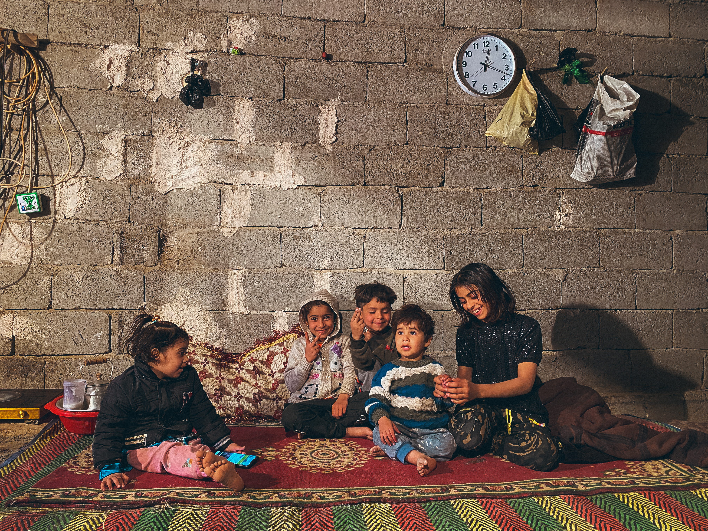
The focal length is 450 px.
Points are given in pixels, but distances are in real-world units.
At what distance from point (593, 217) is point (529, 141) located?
2.78ft

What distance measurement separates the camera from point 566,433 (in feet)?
8.53

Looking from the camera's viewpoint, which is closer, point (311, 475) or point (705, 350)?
point (311, 475)

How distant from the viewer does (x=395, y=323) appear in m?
2.60

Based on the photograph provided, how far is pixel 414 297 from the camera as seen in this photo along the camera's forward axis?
11.8 feet

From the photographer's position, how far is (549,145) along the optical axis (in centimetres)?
369

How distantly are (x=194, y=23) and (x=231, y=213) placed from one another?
1468 millimetres

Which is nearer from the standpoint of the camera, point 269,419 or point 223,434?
point 223,434

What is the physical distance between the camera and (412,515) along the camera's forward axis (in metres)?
1.91

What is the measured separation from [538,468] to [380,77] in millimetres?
2933

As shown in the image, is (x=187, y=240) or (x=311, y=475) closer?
(x=311, y=475)

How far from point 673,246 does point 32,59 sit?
5230mm

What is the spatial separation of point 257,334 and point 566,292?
8.25 feet

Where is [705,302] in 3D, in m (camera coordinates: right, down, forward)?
(2.96, 0.31, 3.79)

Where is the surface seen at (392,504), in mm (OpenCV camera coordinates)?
(172, 1055, 1991)

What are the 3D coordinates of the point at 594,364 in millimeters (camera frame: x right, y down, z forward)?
(1975, 817, 3705)

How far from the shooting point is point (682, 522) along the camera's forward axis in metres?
1.89

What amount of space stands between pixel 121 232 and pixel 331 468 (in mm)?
2365

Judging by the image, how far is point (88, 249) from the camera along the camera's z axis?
11.2 ft

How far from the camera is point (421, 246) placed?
11.8ft

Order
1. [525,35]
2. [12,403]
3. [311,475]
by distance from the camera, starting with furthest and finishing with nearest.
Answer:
[525,35]
[12,403]
[311,475]

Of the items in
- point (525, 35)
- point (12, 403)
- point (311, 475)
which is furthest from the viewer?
point (525, 35)

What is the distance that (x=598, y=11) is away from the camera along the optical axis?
370cm
